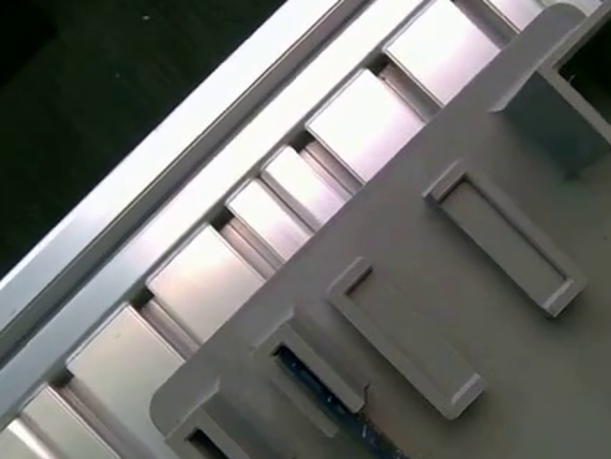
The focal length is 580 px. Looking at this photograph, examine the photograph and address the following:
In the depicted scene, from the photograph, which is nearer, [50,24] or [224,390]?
[224,390]

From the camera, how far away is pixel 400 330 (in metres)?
0.185

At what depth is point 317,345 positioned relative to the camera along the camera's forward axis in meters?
0.188

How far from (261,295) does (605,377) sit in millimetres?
121

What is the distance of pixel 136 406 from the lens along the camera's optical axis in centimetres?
20.6

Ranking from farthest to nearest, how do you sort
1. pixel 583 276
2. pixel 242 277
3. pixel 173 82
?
1. pixel 173 82
2. pixel 242 277
3. pixel 583 276

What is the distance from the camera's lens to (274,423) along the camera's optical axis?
0.195 meters

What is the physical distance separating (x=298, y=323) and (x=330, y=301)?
0.043 ft

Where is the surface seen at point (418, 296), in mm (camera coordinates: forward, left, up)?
(194, -38, -23)

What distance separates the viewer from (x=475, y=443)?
18.9 centimetres

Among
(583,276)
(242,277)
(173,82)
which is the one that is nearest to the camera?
(583,276)

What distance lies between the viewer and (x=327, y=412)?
0.174 meters

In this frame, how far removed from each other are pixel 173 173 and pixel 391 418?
0.376ft

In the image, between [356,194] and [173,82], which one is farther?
[173,82]

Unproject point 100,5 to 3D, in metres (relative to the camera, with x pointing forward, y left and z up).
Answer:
(1.107, 0.368, 0.405)

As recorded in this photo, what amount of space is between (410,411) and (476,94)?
0.112 meters

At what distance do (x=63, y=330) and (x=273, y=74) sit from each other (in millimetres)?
117

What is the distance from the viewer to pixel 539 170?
19.5 centimetres

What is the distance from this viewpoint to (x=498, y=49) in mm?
206

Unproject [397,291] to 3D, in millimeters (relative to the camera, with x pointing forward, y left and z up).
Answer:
(188, -30, -20)

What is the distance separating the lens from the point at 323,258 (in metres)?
0.198

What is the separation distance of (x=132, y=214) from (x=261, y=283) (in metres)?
0.052

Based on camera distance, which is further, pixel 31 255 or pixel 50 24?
pixel 50 24
